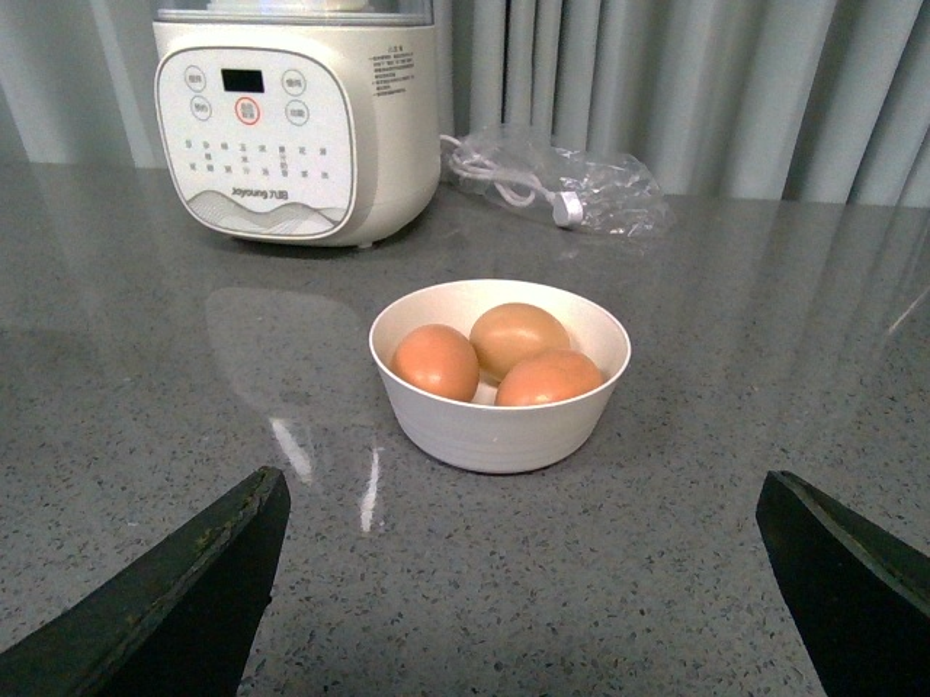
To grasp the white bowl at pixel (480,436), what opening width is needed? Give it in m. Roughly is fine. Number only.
0.10

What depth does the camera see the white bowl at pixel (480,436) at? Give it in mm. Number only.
227

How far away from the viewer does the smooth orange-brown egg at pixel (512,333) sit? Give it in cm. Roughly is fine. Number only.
28

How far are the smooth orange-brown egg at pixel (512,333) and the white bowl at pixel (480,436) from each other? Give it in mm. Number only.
70

